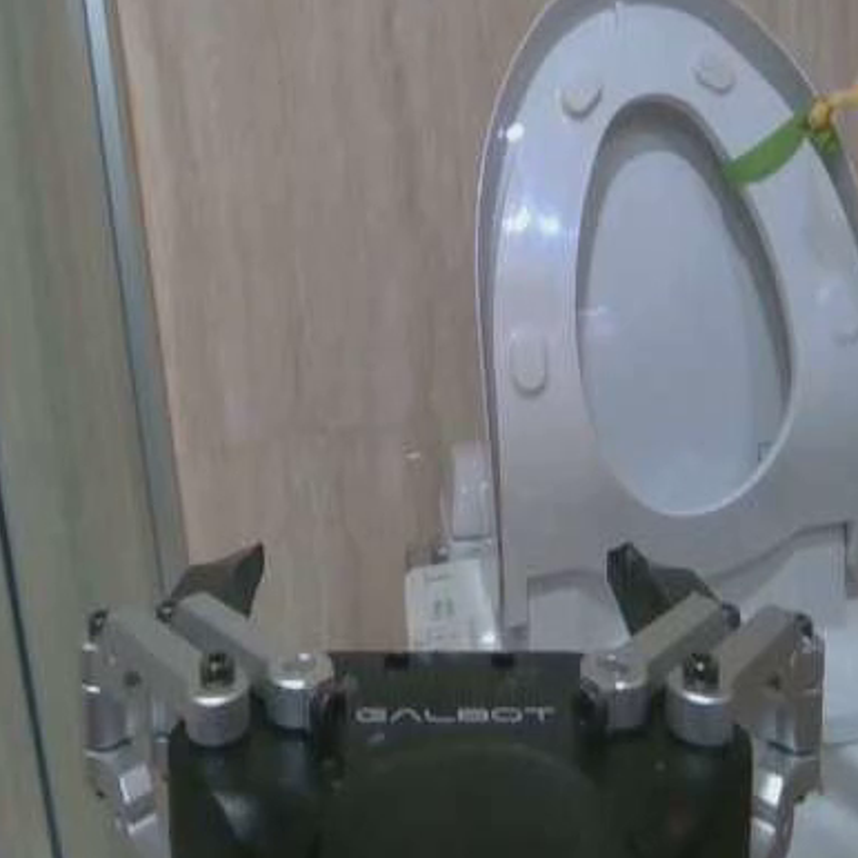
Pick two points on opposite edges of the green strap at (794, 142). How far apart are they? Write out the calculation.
Physical size ≈ 10.2 cm
Edge pixels: (724, 167), (833, 129)
Apparent size = √((833 - 724)² + (167 - 129)²) = 115 px
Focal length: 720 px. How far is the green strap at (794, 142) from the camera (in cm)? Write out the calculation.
Depth = focal length · physical size / apparent size = 720 · 10.2 / 115 = 63.9 cm
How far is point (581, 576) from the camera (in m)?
0.691
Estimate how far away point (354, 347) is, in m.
0.997
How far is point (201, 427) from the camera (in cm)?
100.2
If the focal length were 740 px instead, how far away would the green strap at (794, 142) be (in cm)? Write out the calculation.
Depth = focal length · physical size / apparent size = 740 · 10.2 / 115 = 65.6 cm
